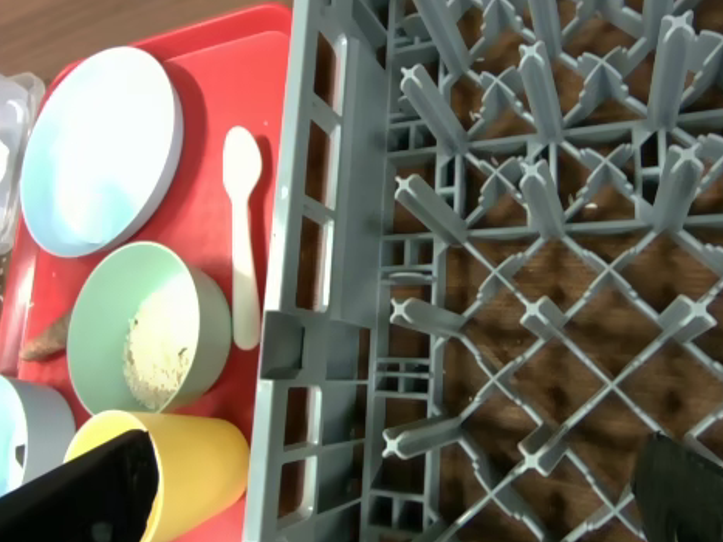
farther of the cup located at (191, 460) and point (593, 476): The cup located at (191, 460)
real distance the cup located at (191, 460) to point (237, 395): 66 millimetres
viewer distance to point (237, 395): 336 millimetres
